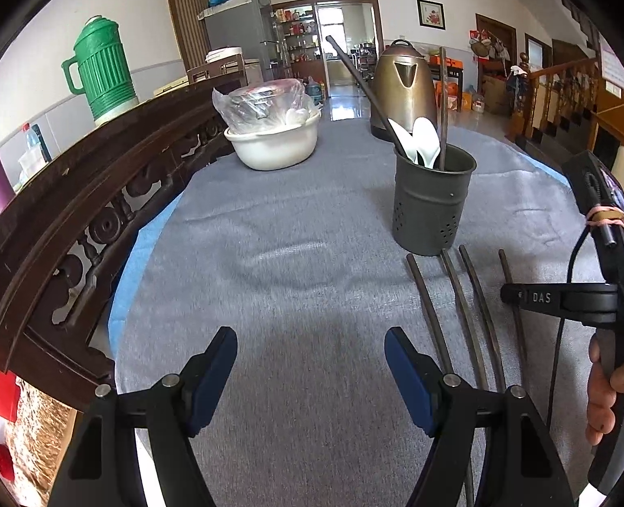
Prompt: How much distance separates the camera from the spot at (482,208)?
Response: around 29.3 cm

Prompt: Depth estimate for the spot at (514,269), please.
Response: around 21.4 cm

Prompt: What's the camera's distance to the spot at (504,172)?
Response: around 36.4 cm

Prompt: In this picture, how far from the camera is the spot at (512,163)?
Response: around 39.0 cm

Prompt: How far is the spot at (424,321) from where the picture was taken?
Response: around 19.4 cm

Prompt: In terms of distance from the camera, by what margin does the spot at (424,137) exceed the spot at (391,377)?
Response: around 5.5 cm

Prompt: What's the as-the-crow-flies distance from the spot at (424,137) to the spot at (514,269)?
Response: around 17.7 cm

